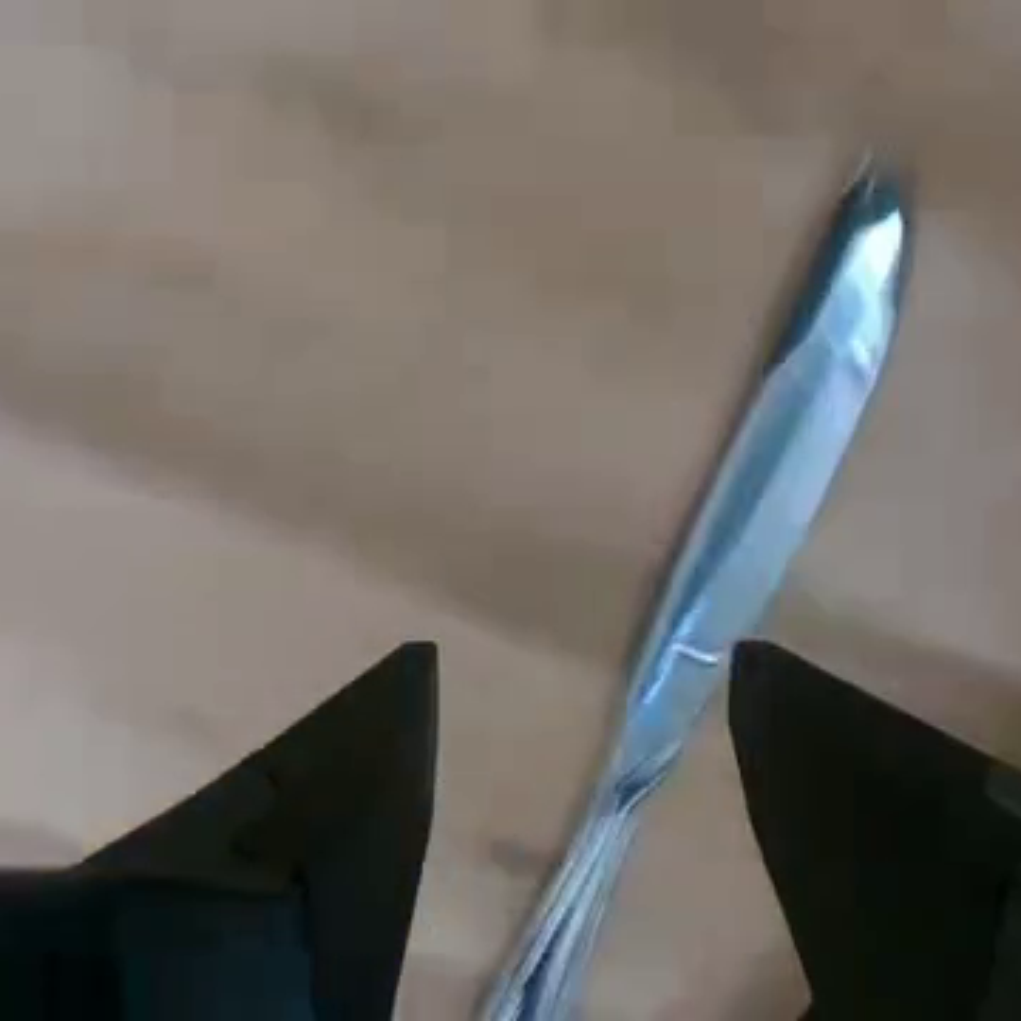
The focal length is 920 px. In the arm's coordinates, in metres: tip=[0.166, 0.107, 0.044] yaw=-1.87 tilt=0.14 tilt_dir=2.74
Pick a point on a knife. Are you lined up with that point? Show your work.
Knife: at (747, 540)
Going straight down, the gripper lands at: (562, 464)
Error right in the picture ~ 0.034 m
Error up in the picture ~ -0.016 m
Picture right, in the arm's axes = (cos(yaw), sin(yaw)) = (cos(-1.87), sin(-1.87)) = (-0.295, -0.956)
Picture up, in the arm's axes = (-sin(yaw), cos(yaw)) = (0.956, -0.295)
Move = error right * picture right + error up * picture up = 0.034 * (-0.295, -0.956) + (-0.016) * (0.956, -0.295) = (-0.025, -0.028) m
Goal = tip + move = (0.166, 0.107) + (-0.025, -0.028) = (0.141, 0.079) m
Length of the move = sqrt((-0.025)**2 + (-0.028)**2) = 0.038 m
Lined up (within 0.02 m)? 0.038 >= 0.02, so no
